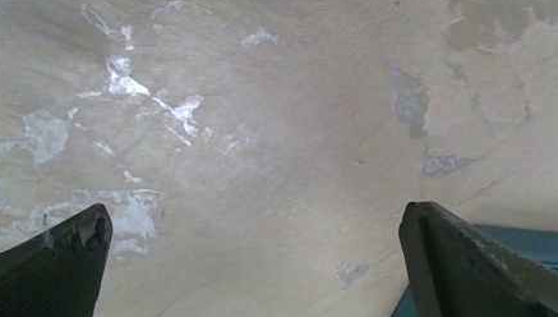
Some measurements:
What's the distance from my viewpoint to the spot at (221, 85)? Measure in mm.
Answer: 198 millimetres
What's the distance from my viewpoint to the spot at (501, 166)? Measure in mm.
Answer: 258 millimetres
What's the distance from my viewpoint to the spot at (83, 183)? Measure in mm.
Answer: 206 millimetres
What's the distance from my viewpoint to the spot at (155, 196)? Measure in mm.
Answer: 218 millimetres
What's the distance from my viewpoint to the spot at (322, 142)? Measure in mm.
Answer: 223 millimetres
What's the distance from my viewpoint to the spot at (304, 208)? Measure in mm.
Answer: 241 millimetres
